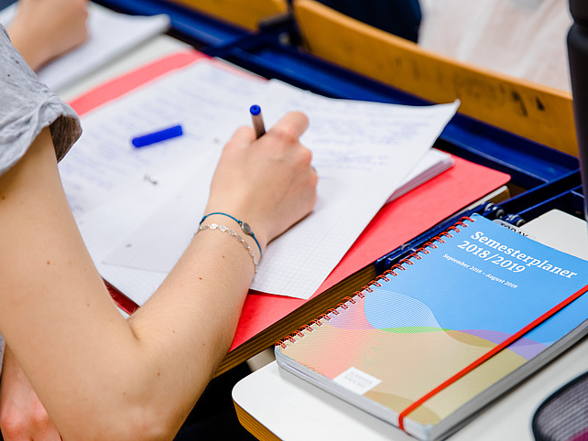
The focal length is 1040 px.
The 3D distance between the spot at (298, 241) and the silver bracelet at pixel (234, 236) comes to 3.3 inches.
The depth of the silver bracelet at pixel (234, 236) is 34.5 inches.
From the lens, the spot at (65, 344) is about 28.9 inches away.
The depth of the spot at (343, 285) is 34.9 inches.
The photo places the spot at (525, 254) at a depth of 32.6 inches.
